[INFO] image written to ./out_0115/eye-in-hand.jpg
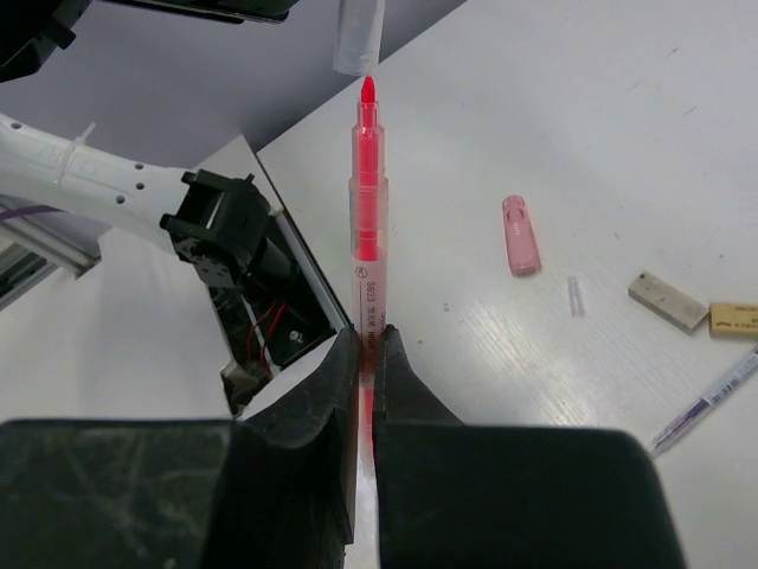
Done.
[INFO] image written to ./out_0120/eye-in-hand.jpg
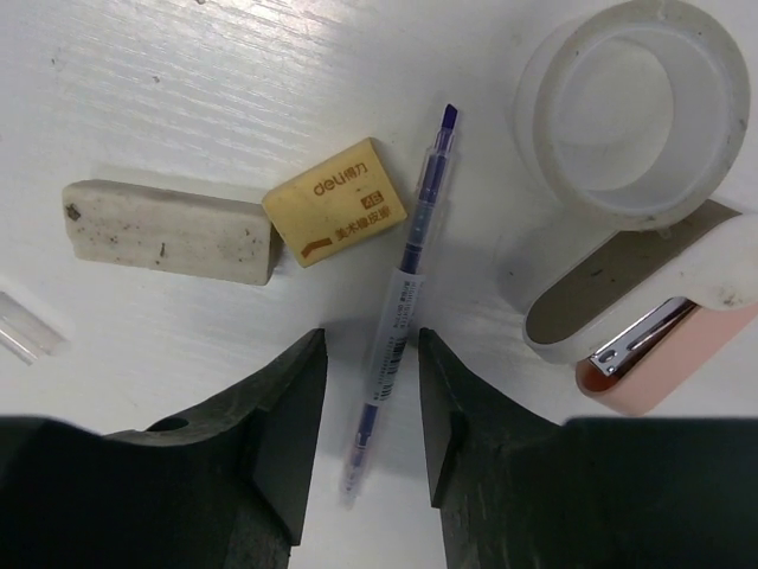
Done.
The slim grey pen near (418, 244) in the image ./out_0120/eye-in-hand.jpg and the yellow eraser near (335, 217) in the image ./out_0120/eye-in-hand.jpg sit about 27 mm from each other.
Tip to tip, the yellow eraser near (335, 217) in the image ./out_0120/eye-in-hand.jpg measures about 32 mm.
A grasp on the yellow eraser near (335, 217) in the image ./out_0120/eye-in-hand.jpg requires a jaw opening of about 23 mm.
